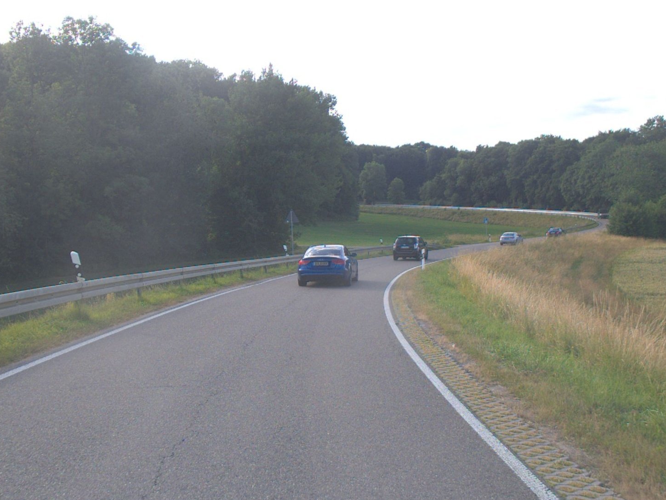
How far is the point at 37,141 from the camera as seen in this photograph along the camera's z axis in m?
64.5

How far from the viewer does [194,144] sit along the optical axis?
72401 millimetres

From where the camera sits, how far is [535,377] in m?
8.96

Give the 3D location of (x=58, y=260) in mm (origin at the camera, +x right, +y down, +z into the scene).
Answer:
(-25386, 890, 67432)

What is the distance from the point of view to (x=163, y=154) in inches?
2872

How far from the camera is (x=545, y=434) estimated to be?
6.40m

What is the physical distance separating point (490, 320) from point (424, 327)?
1.47 m

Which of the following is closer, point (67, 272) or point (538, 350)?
point (538, 350)

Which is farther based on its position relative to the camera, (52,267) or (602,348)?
(52,267)

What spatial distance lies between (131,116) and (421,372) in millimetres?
71930

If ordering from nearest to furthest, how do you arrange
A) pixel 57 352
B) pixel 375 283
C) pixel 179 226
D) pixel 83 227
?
pixel 57 352
pixel 375 283
pixel 83 227
pixel 179 226

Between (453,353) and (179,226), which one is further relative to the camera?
(179,226)

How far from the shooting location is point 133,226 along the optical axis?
71.6 meters

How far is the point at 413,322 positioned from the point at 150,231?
2359 inches

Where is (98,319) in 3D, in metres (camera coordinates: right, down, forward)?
(-4.39, 1.25, 13.74)

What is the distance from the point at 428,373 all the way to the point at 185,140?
65855 mm

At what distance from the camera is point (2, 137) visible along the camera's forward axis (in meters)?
68.0

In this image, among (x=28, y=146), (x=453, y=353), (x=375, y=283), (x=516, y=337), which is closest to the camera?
(x=453, y=353)

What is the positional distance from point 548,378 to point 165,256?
2681 inches

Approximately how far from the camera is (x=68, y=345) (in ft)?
36.3

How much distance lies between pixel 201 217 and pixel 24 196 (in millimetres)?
16561

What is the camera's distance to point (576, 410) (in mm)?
7174

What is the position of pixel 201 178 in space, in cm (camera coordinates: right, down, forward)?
(-1314, -686, 7368)
